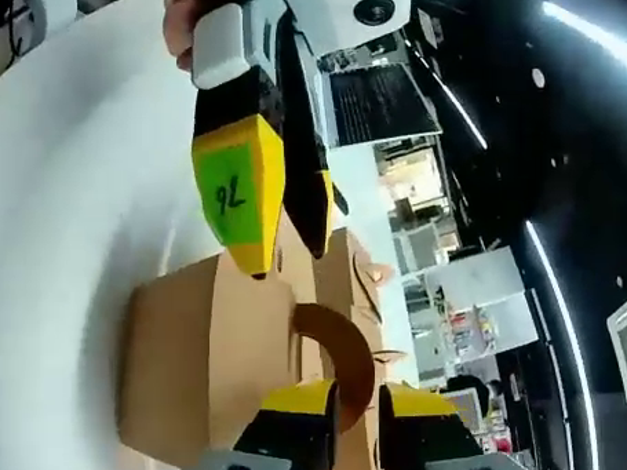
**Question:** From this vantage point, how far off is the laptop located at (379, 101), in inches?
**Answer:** around 25 in

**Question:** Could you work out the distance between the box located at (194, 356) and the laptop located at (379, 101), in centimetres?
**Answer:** around 69 cm

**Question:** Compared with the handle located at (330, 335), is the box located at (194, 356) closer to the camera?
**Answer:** yes

